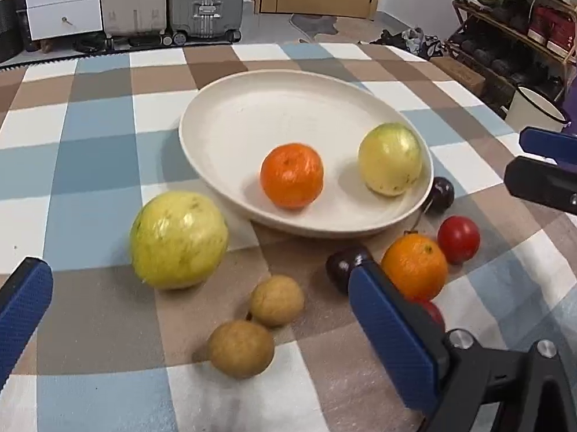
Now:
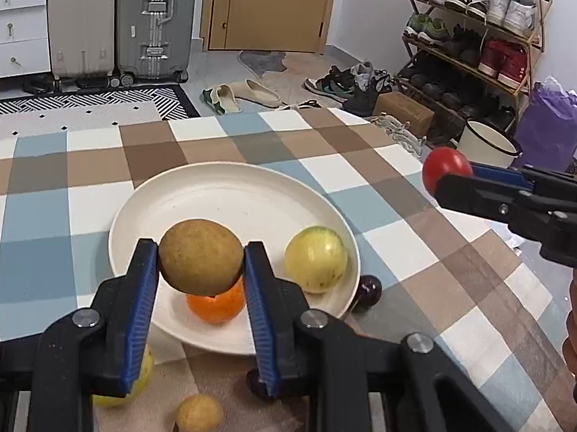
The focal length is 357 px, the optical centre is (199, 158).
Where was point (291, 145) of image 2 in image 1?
[354, 70]
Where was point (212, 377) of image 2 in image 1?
[287, 267]
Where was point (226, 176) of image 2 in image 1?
[293, 85]
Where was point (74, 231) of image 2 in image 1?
[139, 129]
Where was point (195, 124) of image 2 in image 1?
[257, 48]
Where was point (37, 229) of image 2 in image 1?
[100, 129]
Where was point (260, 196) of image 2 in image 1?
[328, 105]
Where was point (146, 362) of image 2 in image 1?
[220, 229]
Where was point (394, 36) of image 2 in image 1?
[444, 3]
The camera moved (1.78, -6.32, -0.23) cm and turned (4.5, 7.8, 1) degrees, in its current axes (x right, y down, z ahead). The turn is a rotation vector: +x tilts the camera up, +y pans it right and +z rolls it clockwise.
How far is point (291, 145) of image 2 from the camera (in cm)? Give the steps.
In image 1: (354, 70)
Lens distortion: too large to triangulate
Estimated depth ≈ 44.2 cm
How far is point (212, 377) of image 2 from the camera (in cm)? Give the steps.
In image 1: (287, 267)
Lens distortion: too large to triangulate
Estimated depth ≈ 19.9 cm
